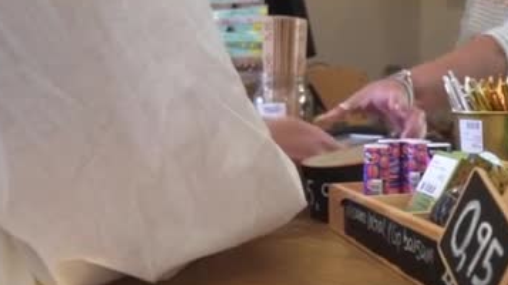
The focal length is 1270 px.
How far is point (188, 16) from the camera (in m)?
0.974
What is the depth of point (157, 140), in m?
0.964
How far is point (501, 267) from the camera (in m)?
0.886
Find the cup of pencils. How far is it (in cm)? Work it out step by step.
Position in the image: (481, 114)
Endpoints: (467, 77), (501, 158)
Apparent size = √((501 - 467)² + (158 - 77)²) = 88 px
Actual size ≈ 9.9 cm
Distance from the camera = focal length × actual size / apparent size = 1270 × 9.9 / 88 = 142.9 cm
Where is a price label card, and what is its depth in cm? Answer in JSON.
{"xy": [481, 248], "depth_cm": 91.0}
